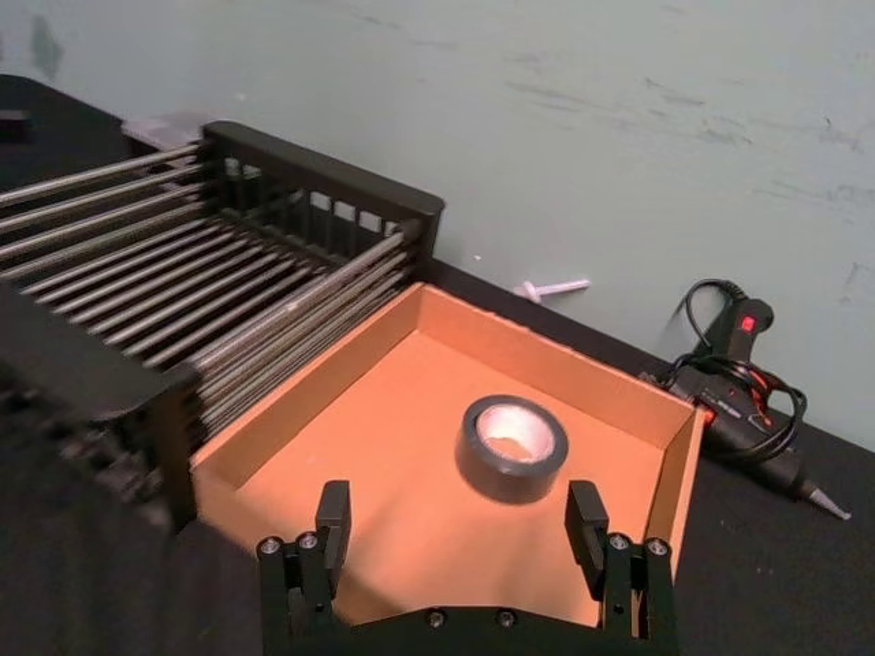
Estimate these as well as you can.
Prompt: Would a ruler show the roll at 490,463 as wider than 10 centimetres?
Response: No.

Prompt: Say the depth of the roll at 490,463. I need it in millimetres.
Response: 274 millimetres.

